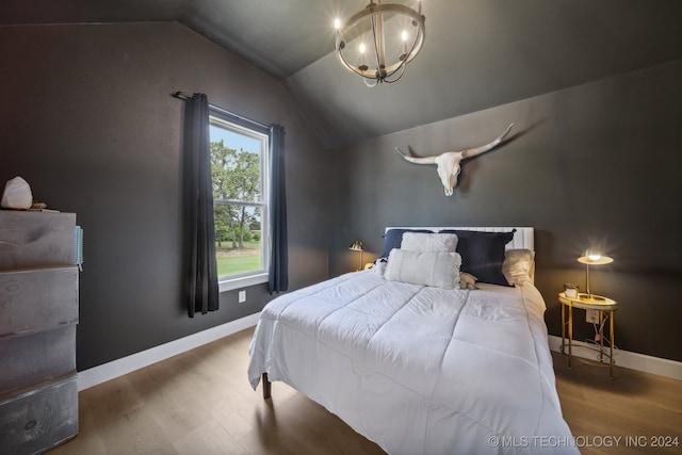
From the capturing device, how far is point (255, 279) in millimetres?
2820

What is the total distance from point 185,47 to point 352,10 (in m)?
1.57

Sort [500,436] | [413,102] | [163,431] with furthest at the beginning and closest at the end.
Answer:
[413,102] > [163,431] > [500,436]

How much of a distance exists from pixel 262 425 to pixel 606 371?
2.63 m

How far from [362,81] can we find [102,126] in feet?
7.87

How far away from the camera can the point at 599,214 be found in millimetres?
2062

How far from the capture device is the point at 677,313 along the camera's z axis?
1.83m

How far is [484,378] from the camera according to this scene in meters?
0.83

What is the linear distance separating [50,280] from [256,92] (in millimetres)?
2469

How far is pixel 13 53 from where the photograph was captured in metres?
1.48

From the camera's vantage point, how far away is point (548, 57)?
2.02 m

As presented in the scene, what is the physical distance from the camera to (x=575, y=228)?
2.15 m

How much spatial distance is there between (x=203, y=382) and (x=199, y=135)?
6.78 ft

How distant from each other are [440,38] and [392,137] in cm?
120

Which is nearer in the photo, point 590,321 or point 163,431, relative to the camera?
point 163,431

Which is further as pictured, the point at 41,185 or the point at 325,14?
the point at 325,14

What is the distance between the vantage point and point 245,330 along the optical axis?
266 cm

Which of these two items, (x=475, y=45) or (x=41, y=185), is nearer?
(x=41, y=185)

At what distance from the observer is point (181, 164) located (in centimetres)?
222

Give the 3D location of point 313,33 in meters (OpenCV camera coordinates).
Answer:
(-0.26, -1.85, 2.29)

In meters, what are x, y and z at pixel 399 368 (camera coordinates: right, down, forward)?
(0.24, 0.57, 0.97)

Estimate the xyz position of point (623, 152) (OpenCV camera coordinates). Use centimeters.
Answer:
(232, -61, 197)

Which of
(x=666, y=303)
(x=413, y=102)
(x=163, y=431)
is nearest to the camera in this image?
(x=163, y=431)
